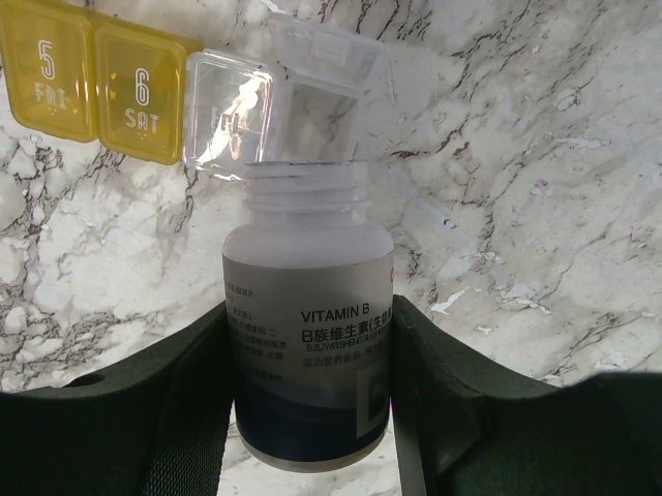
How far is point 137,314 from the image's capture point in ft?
0.70

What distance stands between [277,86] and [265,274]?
0.216ft

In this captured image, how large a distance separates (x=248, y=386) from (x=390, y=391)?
0.148 ft

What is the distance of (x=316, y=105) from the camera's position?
0.15 metres

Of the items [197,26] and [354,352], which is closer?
[354,352]

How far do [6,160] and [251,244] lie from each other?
5.63 inches

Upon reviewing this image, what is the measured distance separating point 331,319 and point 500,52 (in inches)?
4.18

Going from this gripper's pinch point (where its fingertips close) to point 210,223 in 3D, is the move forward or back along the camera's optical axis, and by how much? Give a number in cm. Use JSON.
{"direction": "forward", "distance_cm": 3.1}

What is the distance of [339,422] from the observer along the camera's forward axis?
109 mm

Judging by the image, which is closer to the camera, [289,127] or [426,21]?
[426,21]

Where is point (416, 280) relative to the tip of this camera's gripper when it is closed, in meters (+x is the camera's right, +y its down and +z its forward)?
(0.045, -0.006, 0.038)

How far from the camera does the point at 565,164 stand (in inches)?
6.01

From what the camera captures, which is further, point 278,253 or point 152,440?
point 278,253

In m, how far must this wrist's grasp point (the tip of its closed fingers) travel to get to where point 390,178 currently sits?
0.06

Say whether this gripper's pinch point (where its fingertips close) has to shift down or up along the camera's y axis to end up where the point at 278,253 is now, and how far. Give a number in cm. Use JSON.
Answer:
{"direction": "up", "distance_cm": 1.8}

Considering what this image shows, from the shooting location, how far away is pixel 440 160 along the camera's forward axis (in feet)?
0.51

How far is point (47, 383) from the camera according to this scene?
253 millimetres

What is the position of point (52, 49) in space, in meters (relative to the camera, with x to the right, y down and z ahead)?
(-0.087, -0.063, 0.123)

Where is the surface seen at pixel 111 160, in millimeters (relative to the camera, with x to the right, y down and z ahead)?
(-93, -39, 168)

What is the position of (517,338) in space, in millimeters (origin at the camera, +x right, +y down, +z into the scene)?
(91, 42, 200)

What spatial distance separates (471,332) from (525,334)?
2.7cm

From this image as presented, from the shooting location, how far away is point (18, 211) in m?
0.18

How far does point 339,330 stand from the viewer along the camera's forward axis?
0.10 m

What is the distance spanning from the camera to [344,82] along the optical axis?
14.4 cm

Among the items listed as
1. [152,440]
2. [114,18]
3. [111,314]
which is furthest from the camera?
[111,314]

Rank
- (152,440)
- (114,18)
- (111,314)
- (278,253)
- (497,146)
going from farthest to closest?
(111,314) → (497,146) → (114,18) → (278,253) → (152,440)

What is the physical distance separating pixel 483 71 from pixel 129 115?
0.12 meters
